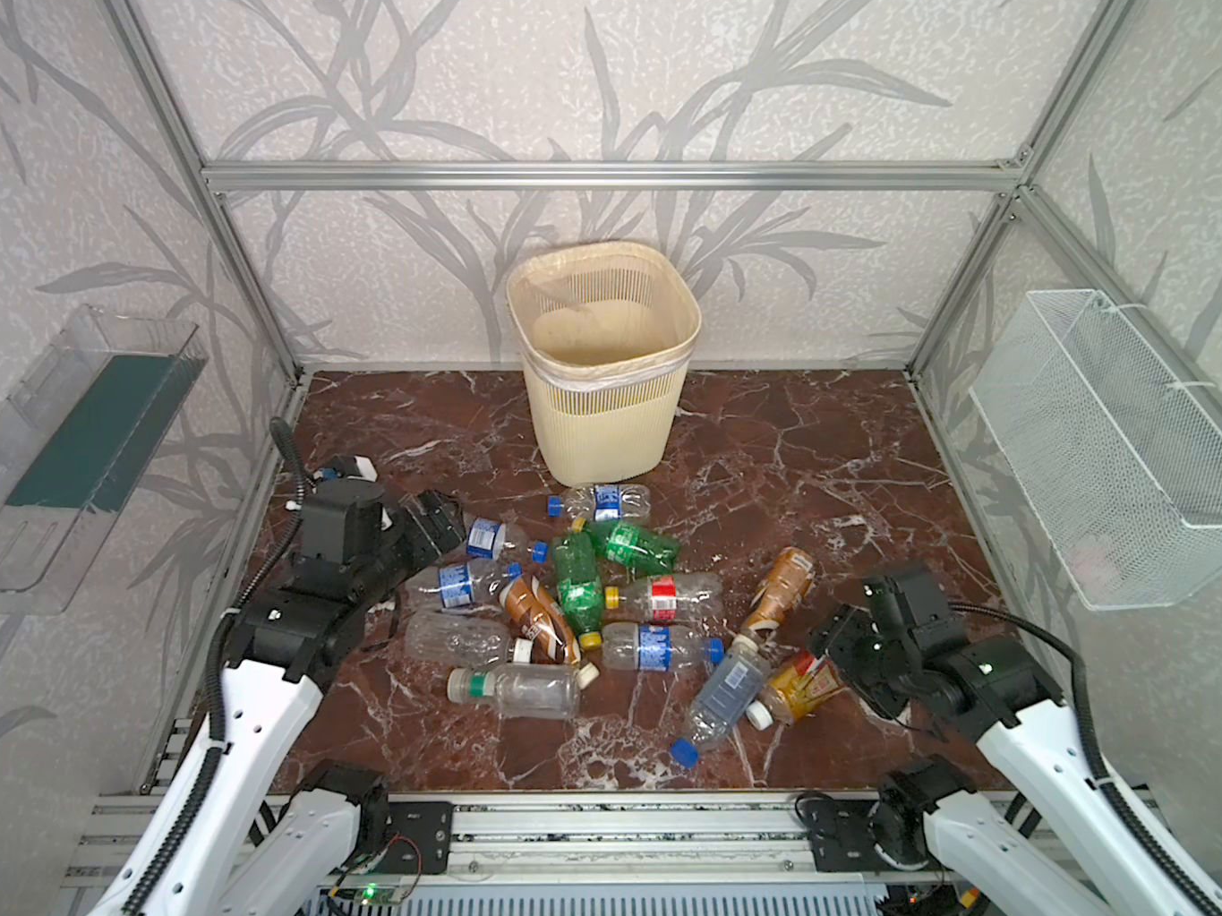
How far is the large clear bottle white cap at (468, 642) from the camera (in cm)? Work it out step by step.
Endpoints: (403, 642), (532, 642)
True size ≈ 16.6 cm
Apparent size = 532 − 403 = 129 px
Focal length ≈ 660 px
Depth = focal length × true size / apparent size = 660 × 16.6 / 129 = 84.9 cm
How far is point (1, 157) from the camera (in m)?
0.660
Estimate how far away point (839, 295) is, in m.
1.176
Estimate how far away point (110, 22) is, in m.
0.793
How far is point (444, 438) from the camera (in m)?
1.140
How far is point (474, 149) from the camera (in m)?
0.962
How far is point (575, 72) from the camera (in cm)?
88.7
